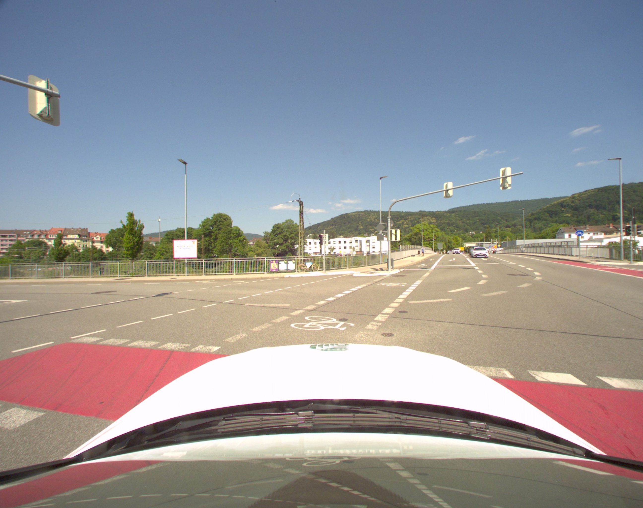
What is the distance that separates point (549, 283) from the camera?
992 cm

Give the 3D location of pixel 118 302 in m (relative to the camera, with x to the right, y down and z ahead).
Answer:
(-7.25, 1.74, 8.40)

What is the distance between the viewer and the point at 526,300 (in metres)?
6.80

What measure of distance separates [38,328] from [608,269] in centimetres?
2626

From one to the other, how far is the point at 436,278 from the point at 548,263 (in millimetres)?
15027

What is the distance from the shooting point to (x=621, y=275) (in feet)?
40.7

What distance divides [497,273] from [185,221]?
22.4 metres

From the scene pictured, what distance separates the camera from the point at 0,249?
22736 mm

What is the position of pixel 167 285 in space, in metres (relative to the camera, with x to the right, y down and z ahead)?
(-9.07, 1.86, 13.73)

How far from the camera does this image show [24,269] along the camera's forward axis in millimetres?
20520

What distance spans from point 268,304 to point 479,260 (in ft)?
89.6

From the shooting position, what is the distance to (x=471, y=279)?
38.6 feet

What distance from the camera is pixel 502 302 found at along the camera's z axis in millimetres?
6718

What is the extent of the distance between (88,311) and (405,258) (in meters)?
32.3

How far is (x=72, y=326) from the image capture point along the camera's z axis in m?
5.66

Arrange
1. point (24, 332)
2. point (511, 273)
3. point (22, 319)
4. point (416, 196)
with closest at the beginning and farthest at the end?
point (24, 332), point (22, 319), point (511, 273), point (416, 196)

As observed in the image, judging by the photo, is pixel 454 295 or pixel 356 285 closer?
pixel 454 295

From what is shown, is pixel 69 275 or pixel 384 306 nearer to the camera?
pixel 384 306

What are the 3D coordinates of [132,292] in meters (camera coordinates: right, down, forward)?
(-8.85, 1.79, 11.00)

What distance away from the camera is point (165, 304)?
7.77 meters

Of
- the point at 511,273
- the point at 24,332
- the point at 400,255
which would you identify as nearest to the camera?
the point at 24,332

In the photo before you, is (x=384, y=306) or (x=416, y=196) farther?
(x=416, y=196)

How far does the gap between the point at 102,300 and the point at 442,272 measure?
59.0 ft
